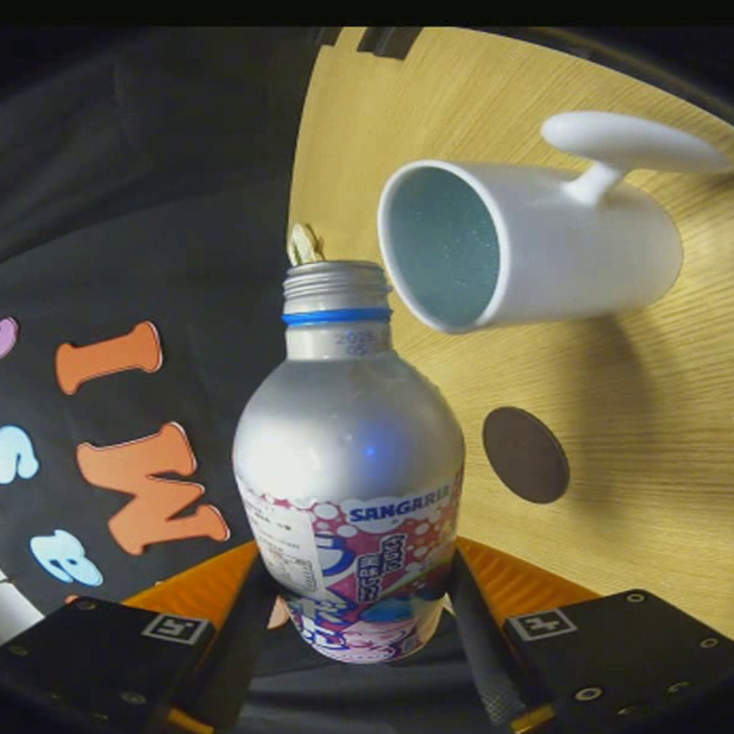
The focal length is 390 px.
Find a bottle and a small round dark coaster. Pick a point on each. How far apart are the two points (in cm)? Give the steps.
Bottle: at (351, 440), depth: about 8.6 cm
Small round dark coaster: at (535, 482), depth: about 20.4 cm
Gap in the image plane: about 11.7 cm
Depth gap = 20.4 - 8.6 = 11.8 cm
Total distance = sqrt(gap in the image plane^2 + depth gap^2) = sqrt(11.7^2 + 11.8^2) = 16.6 cm
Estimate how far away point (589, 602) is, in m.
0.07
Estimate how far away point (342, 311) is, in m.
0.09
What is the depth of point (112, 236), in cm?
60.6
